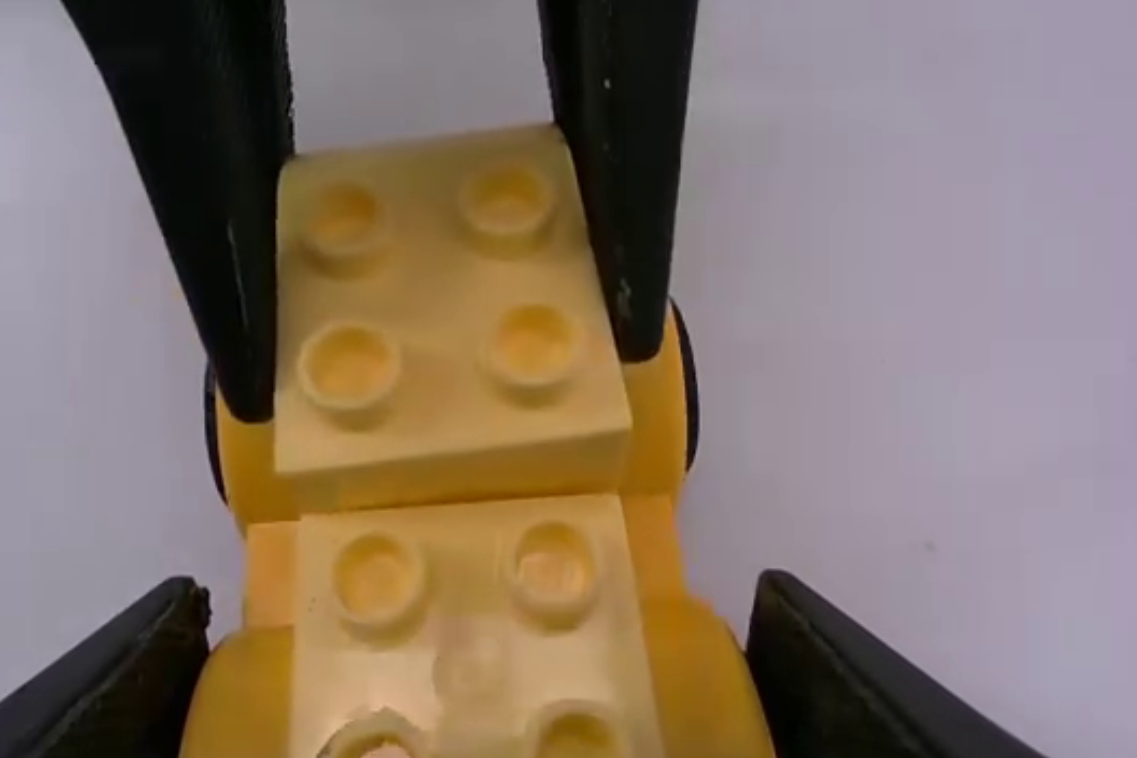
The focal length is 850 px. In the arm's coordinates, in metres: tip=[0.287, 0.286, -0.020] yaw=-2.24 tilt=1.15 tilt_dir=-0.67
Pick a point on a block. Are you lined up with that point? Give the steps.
Block: at (470, 672)
Spot straight below the gripper: (482, 625)
Error right in the image: about -0.001 m
Error up in the image: about -0.012 m
Image right, in the arm's axes = (cos(yaw), sin(yaw)) = (cos(-2.24), sin(-2.24)) = (-0.620, -0.784)
Image up, in the arm's axes = (-sin(yaw), cos(yaw)) = (0.784, -0.620)
Move = error right * image right + error up * image up = -0.001 * (-0.620, -0.784) + (-0.012) * (0.784, -0.620) = (-0.009, 0.008) m
Goal = tip + move = (0.287, 0.286) + (-0.009, 0.008) = (0.278, 0.294) m
Distance to move = sqrt((-0.009)^2 + 0.008^2) = 0.012 m
Lined up (within 0.02 m)? 0.012 < 0.02, so yes
